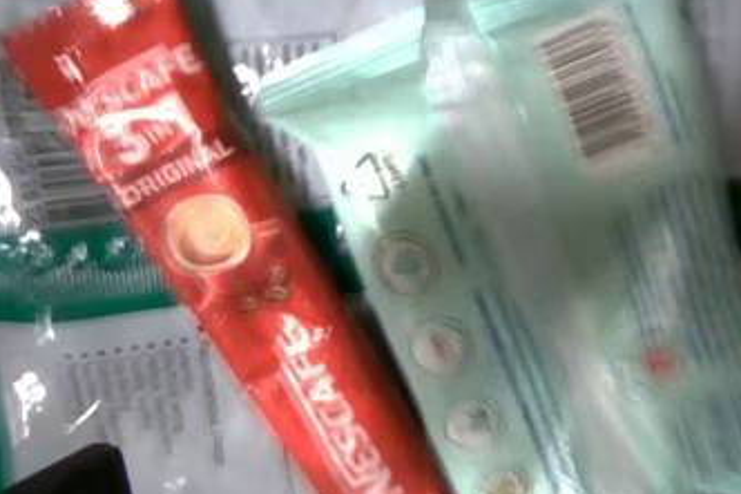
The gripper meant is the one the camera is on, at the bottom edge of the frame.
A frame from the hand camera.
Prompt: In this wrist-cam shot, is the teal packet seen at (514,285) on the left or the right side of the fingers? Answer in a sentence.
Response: With the gripper as reference, the teal packet seen at (514,285) sits to the right.

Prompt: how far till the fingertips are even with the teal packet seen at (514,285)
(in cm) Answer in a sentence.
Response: Looking down the gripper's axis, the fingertips are behind the teal packet seen at (514,285) by 6.4 centimetres.

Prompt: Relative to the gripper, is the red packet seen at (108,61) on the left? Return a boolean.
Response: true

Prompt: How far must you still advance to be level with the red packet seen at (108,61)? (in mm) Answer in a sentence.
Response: Only counting the approach direction, the red packet seen at (108,61) is forward of the fingertip plane by 77 millimetres.

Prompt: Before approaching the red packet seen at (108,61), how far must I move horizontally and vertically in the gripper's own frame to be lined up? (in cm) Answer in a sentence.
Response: The sideways and vertical offset from the gripper's axis to the red packet seen at (108,61) is 7.3 centimetres left and 3.8 centimetres up.

